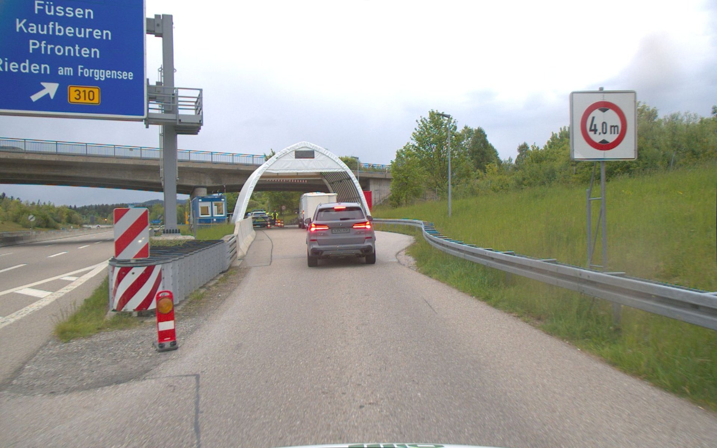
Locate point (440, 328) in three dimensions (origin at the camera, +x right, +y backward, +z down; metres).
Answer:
(1.03, -8.09, 1.38)

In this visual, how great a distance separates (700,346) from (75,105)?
841 inches

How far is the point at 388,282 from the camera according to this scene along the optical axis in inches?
529

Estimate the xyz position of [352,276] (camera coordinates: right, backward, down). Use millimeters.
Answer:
(-293, -14898, 1313)

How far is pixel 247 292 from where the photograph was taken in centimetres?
1280

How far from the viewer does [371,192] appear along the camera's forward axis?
79644 millimetres

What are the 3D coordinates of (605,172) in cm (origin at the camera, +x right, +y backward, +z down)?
(1223, -3065, -231)

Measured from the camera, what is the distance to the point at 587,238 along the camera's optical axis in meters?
11.7

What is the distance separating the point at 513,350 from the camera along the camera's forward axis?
6641 mm

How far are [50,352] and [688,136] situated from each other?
30159 mm

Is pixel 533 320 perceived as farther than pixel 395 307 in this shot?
No

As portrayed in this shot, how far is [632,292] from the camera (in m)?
6.69

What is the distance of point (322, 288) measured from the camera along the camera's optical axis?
1295 cm

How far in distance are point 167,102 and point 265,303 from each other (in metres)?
15.1

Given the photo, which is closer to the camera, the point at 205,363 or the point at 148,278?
the point at 205,363

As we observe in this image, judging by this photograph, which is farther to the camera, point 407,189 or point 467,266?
point 407,189

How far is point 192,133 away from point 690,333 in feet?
71.0

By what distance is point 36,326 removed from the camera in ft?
31.7

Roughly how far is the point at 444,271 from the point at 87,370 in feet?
28.6

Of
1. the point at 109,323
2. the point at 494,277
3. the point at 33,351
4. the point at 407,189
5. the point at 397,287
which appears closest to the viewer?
the point at 33,351

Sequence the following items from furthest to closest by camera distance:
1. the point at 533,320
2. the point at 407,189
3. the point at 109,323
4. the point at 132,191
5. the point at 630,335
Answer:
the point at 132,191 > the point at 407,189 > the point at 109,323 > the point at 533,320 > the point at 630,335

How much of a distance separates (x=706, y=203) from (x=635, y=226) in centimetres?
161

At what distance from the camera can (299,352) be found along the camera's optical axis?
696 centimetres
